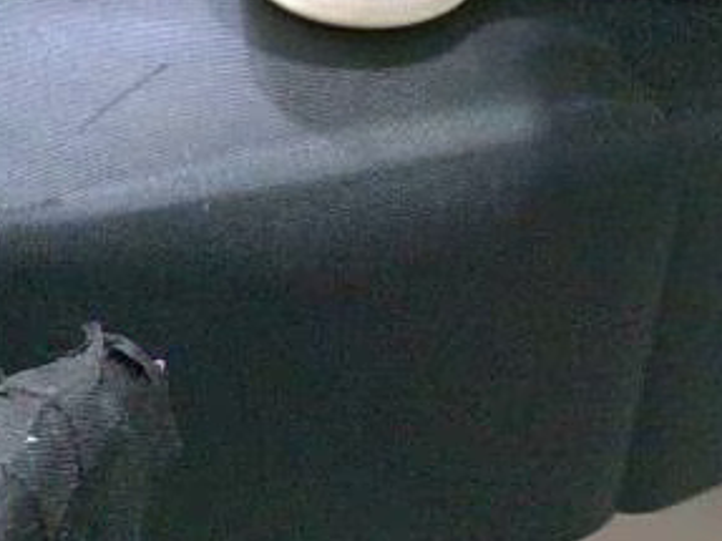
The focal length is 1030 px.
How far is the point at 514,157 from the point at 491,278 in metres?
0.030

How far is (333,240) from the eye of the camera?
229mm

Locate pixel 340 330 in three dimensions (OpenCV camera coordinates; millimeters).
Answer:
(-4, 14, 243)

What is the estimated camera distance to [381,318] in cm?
24.4

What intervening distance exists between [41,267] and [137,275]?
1.9cm

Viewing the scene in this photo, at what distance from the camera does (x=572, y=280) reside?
0.253 meters

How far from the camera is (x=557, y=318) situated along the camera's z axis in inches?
10.24

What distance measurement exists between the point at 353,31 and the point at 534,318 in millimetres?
85

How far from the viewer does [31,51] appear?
0.244 m

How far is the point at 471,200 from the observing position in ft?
0.768

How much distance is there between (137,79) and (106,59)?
0.034ft

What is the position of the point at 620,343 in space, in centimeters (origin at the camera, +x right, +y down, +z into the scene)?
(7.0, 2.0, 27.2)

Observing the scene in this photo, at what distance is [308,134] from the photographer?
0.768ft

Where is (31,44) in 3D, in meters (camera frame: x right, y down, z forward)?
(-0.077, -0.053, 0.246)

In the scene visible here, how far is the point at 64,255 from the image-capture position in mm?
214

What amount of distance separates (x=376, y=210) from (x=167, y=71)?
60 mm

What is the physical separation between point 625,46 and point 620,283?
61mm

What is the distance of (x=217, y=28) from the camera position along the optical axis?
255 mm
